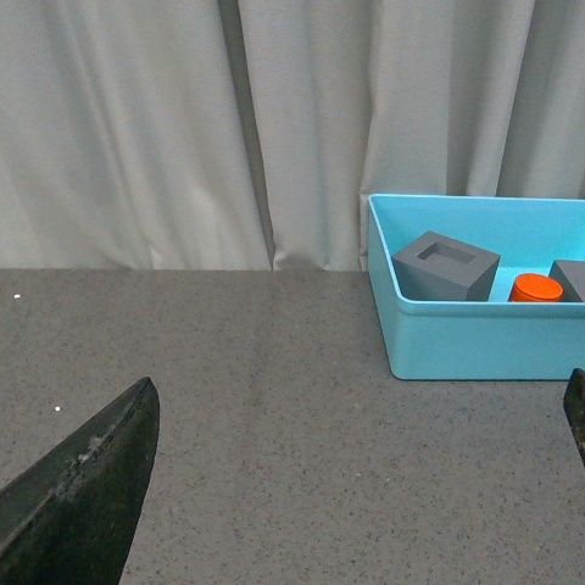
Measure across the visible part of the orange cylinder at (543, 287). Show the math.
Real size: about 5.0 cm
Edge pixels: (512, 287), (562, 287)
Size in the image = 562 - 512 = 50 px
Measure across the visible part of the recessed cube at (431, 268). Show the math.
Real size: about 11.5 cm
Edge pixels: (392, 257), (492, 286)
Size in the image = sqrt((492 - 392)^2 + (286 - 257)^2) = 104 px
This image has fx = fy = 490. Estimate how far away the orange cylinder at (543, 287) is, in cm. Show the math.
Distance from the camera = focal length * real size / size in the image = 490 * 5.0 / 50 = 49.0 cm
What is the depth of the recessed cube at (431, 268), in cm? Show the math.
Distance from the camera = focal length * real size / size in the image = 490 * 11.5 / 104 = 54.2 cm
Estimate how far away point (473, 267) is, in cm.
50.6
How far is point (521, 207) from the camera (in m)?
0.625
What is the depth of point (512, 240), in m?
0.650
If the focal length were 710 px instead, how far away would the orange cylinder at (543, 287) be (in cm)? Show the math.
Distance from the camera = focal length * real size / size in the image = 710 * 5.0 / 50 = 71.0 cm
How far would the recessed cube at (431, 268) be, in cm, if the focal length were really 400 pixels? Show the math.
Distance from the camera = focal length * real size / size in the image = 400 * 11.5 / 104 = 44.2 cm
